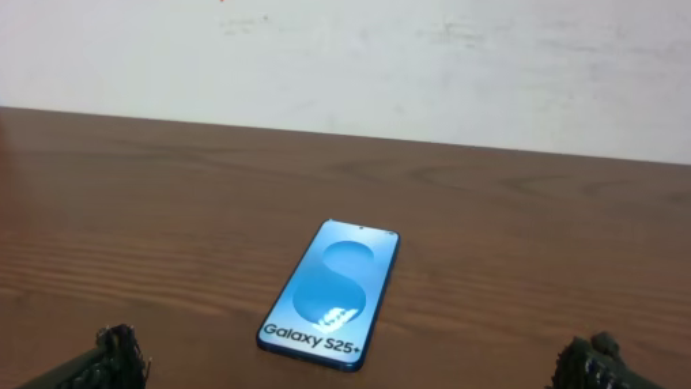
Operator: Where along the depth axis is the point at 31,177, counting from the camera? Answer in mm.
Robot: 473 mm
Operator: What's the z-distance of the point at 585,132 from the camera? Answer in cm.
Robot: 58.8 cm
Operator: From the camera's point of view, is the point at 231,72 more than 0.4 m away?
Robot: yes
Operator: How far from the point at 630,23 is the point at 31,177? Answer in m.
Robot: 0.696 m
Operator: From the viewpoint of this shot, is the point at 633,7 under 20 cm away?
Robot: no
